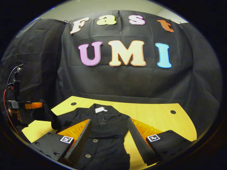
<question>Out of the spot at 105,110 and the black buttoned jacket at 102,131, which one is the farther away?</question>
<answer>spot at 105,110</answer>
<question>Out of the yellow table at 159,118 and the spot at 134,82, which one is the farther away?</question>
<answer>spot at 134,82</answer>
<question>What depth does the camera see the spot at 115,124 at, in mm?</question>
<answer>380</answer>
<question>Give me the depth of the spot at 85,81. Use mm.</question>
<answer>886</answer>
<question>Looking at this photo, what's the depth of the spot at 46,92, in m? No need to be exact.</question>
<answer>0.72</answer>
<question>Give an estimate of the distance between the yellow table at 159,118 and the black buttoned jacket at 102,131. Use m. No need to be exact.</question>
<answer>0.36</answer>
